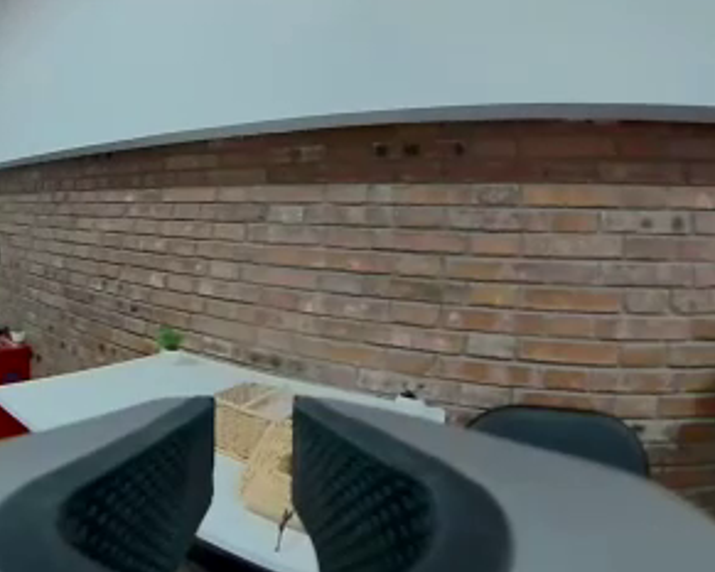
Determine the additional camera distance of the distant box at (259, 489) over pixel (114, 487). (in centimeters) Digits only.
38.7

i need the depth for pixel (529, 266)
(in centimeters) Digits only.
85.1

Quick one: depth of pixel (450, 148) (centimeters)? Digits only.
87.9

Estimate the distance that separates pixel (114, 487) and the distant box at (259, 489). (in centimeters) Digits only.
45.1

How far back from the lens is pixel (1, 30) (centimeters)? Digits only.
120.3

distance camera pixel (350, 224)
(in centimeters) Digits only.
93.8

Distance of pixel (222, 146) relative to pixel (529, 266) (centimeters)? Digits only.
89.9

